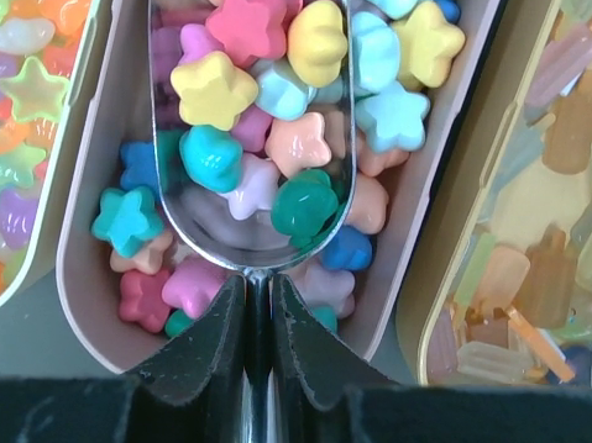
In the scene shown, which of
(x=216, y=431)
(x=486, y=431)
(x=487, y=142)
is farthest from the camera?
(x=487, y=142)

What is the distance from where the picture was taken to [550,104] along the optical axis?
0.556ft

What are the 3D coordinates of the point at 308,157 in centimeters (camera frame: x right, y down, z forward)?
(0.4, -2.0, 15.2)

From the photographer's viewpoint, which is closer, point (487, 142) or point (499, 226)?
point (487, 142)

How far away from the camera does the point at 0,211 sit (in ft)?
0.545

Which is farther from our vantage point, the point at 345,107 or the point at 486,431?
the point at 345,107

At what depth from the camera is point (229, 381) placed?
7.5 cm

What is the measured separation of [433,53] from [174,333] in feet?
0.408

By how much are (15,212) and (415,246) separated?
0.143 meters

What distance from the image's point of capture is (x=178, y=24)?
14.0 cm

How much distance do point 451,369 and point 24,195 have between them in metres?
0.167

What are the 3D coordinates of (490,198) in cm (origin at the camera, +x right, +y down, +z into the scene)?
(6.8, -0.8, 17.3)

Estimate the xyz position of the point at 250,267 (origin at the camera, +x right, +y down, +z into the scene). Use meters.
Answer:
(-0.013, 0.013, 0.135)

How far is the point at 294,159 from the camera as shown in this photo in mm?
153

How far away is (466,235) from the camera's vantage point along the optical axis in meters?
0.144

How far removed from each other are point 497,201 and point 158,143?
0.120 m

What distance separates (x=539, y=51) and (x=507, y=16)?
3.1cm

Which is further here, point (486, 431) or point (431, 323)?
point (431, 323)

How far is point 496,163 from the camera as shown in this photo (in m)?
0.140

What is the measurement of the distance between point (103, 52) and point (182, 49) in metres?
0.023

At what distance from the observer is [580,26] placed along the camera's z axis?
0.156 metres

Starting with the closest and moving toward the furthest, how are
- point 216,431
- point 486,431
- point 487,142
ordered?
point 486,431 → point 216,431 → point 487,142

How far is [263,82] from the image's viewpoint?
14.0 cm
